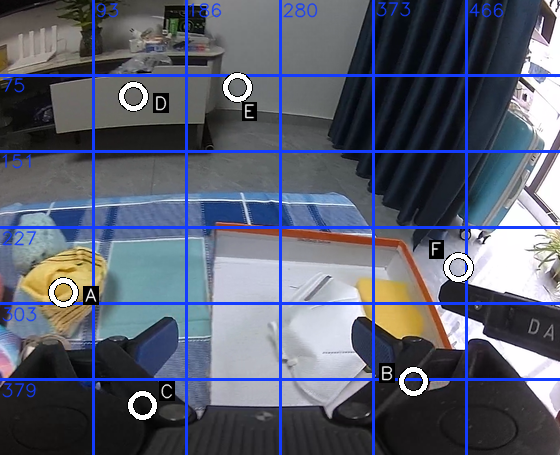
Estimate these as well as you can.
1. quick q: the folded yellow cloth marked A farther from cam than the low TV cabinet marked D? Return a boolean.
False
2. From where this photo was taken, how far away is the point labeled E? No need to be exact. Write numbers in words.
One thousand five hundred thirty-one millimetres.
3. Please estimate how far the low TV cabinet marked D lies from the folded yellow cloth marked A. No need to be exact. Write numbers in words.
Nine hundred sixty-nine millimetres.
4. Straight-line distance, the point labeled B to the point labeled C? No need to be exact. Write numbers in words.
Seventy-three millimetres.
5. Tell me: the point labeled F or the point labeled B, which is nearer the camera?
The point labeled B.
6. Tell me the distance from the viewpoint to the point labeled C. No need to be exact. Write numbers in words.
Fifty-eight millimetres.
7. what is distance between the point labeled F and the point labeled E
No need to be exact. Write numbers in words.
One thousand four hundred millimetres.
